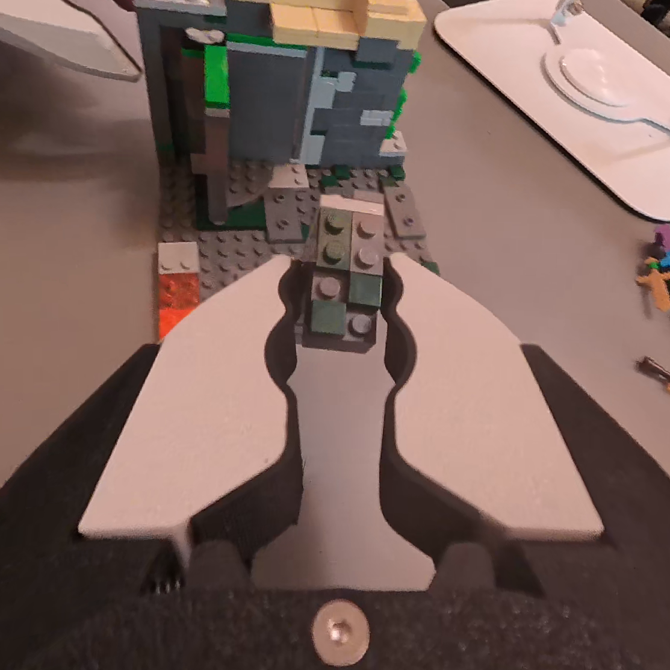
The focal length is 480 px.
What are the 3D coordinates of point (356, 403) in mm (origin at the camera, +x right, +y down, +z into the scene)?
(9, 27, 203)

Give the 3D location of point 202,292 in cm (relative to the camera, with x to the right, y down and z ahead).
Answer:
(-5.7, -1.9, 20.8)

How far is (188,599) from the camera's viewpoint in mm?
55

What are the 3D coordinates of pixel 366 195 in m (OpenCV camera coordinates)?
(0.008, -0.036, 0.120)

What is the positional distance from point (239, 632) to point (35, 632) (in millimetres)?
23

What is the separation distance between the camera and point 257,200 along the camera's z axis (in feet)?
0.760

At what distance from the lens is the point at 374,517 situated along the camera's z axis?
185 millimetres

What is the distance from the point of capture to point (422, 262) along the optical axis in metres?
0.235

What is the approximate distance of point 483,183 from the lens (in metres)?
0.278

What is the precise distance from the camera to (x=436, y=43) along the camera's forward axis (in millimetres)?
336

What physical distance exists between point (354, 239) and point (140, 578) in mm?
80

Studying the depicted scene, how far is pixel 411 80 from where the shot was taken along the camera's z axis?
0.310 m

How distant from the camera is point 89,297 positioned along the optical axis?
200mm

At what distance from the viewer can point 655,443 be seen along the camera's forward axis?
222 mm

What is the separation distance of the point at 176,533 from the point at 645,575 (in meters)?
0.058

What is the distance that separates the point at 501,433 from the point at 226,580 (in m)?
0.045

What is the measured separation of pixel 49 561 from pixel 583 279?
0.266m
